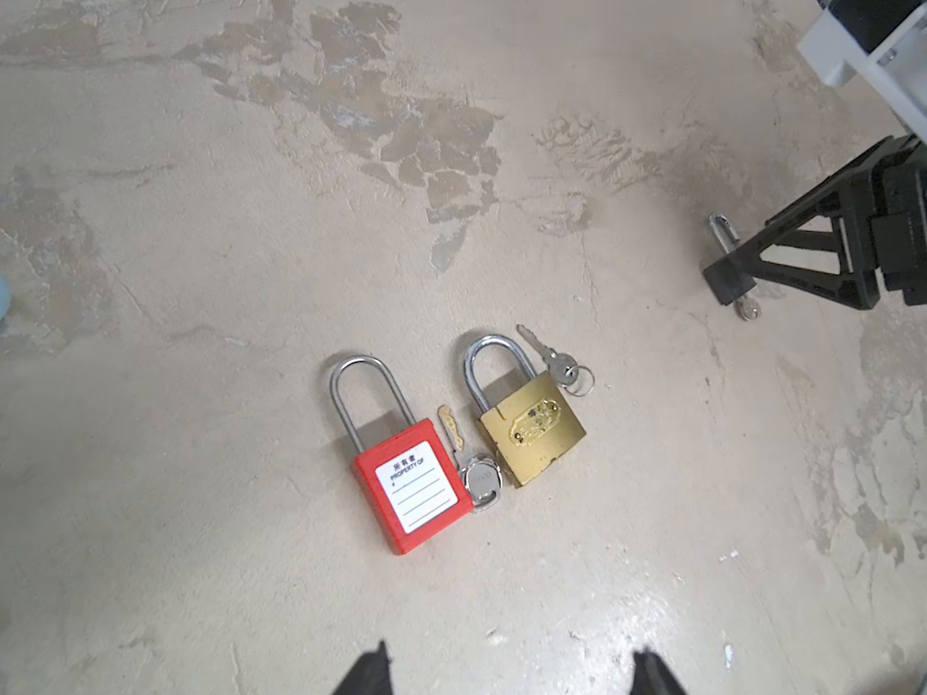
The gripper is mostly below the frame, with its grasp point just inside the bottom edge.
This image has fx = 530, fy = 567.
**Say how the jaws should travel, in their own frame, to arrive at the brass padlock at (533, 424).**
Right by 0.6 inches, then down by 2.1 inches, then forward by 6.7 inches.

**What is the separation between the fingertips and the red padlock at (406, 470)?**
About 5.9 inches.

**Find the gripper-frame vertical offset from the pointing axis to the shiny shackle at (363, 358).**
Down by 0.8 inches.

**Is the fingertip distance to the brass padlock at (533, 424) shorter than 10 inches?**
Yes.

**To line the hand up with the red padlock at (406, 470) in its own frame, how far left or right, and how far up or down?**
Left by 1.7 inches, then down by 2.0 inches.

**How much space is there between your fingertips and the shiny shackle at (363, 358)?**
About 7.5 inches.

